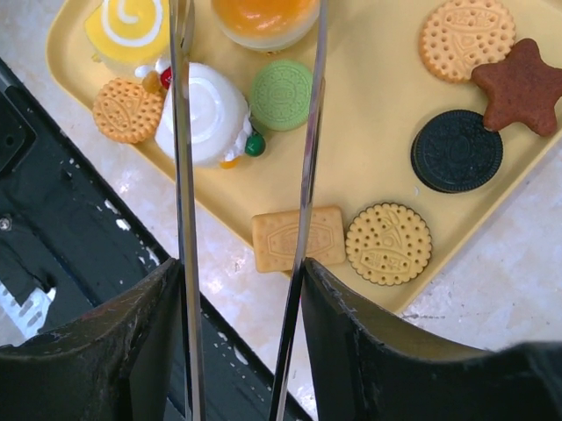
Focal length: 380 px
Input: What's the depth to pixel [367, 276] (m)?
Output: Looks like 0.23 m.
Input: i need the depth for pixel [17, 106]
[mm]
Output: 278 mm from the camera.
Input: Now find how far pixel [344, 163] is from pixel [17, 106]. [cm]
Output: They're about 25 cm apart.
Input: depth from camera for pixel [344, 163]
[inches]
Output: That's 9 in.
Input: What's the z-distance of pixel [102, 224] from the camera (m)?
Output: About 0.27 m from the camera.
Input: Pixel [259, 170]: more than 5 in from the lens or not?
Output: Yes
